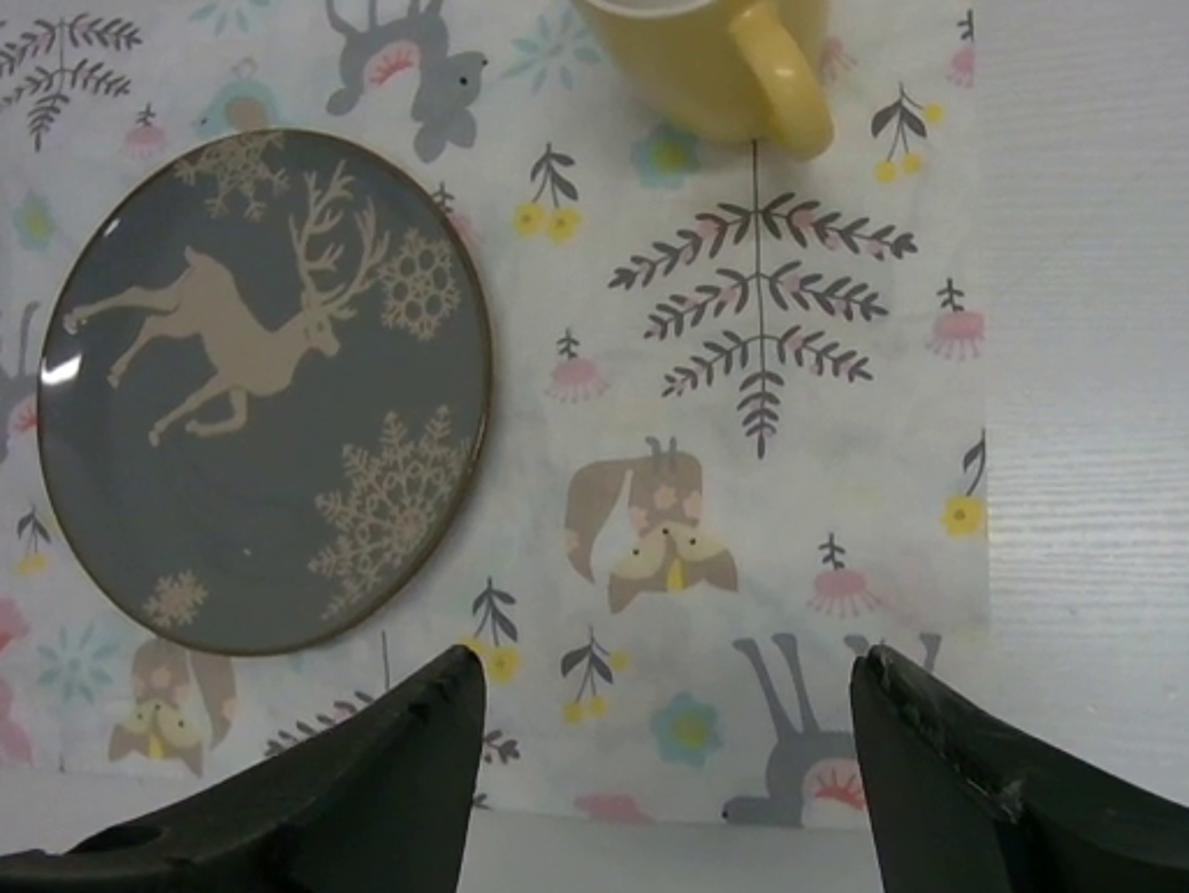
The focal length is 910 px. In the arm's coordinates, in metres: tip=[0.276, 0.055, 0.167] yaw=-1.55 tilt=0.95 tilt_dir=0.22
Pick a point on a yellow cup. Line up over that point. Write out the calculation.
Yellow cup: pixel (717, 38)
Spot straight below the gripper: (805, 626)
Offset right in the picture ~ -0.010 m
Offset up in the picture ~ 0.165 m
Picture right, in the arm's axes = (cos(yaw), sin(yaw)) = (cos(-1.55), sin(-1.55)) = (0.021, -1.000)
Picture up, in the arm's axes = (-sin(yaw), cos(yaw)) = (1.000, 0.021)
Move = offset right * picture right + offset up * picture up = -0.010 * (0.021, -1.000) + 0.165 * (1.000, 0.021) = (0.165, 0.013) m
New position = tip + move = (0.276, 0.055) + (0.165, 0.013) = (0.441, 0.068) m
Length of the move = sqrt(0.165**2 + 0.013**2) = 0.166 m
Lined up before moving (within 0.02 m)? 0.166 >= 0.02, so no
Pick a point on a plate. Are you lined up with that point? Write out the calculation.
Plate: pixel (267, 362)
Spot straight below the gripper: (805, 626)
Offset right in the picture ~ -0.220 m
Offset up in the picture ~ 0.109 m
Picture right, in the arm's axes = (cos(yaw), sin(yaw)) = (cos(-1.55), sin(-1.55)) = (0.021, -1.000)
Picture up, in the arm's axes = (-sin(yaw), cos(yaw)) = (1.000, 0.021)
Move = offset right * picture right + offset up * picture up = -0.220 * (0.021, -1.000) + 0.109 * (1.000, 0.021) = (0.104, 0.222) m
New position = tip + move = (0.276, 0.055) + (0.104, 0.222) = (0.380, 0.277) m
Length of the move = sqrt(0.104**2 + 0.222**2) = 0.245 m
Lined up (within 0.02 m)? 0.245 >= 0.02, so no
